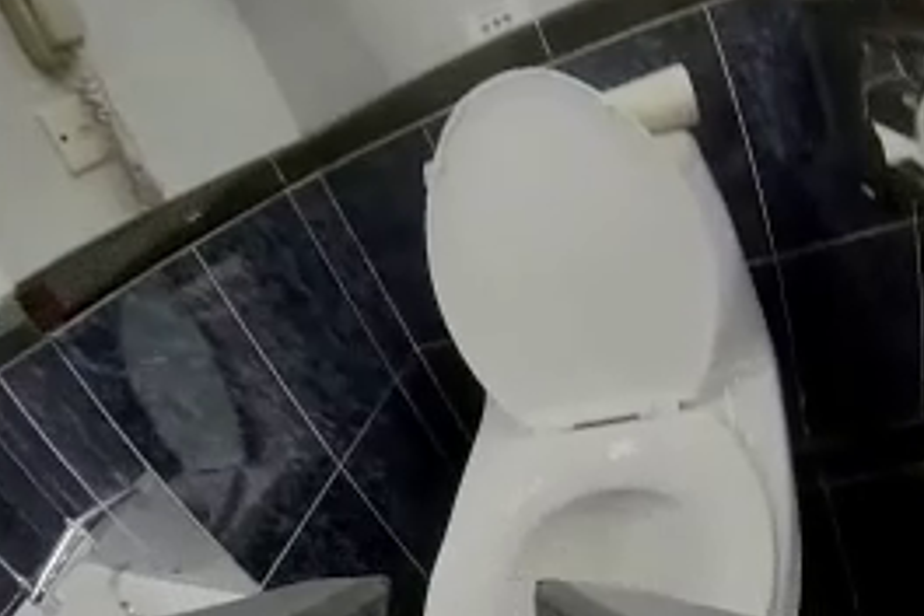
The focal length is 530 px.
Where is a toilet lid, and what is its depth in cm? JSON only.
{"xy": [575, 260], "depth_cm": 62.4}
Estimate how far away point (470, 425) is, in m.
1.160
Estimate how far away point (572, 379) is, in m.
0.669
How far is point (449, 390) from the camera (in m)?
1.118
